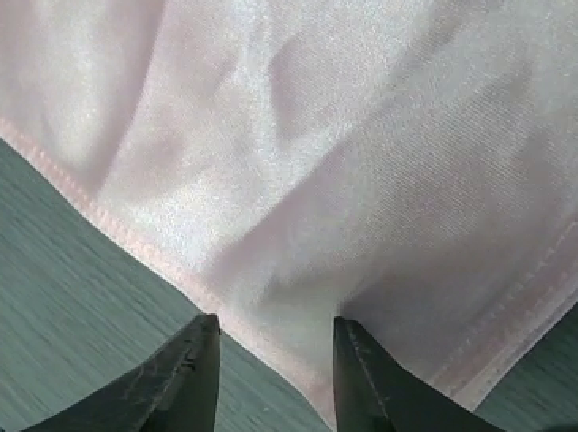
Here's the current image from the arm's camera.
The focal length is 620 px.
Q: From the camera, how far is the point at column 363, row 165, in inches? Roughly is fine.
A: About 5 inches.
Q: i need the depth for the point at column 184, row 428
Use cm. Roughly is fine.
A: 10 centimetres, roughly.
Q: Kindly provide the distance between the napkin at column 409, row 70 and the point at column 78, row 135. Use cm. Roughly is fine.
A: Looks like 10 centimetres.
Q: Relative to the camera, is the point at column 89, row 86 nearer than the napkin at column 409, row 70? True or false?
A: False.
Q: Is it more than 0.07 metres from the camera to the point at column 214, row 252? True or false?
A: True.
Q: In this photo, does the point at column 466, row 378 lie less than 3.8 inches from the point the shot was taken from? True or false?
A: False.
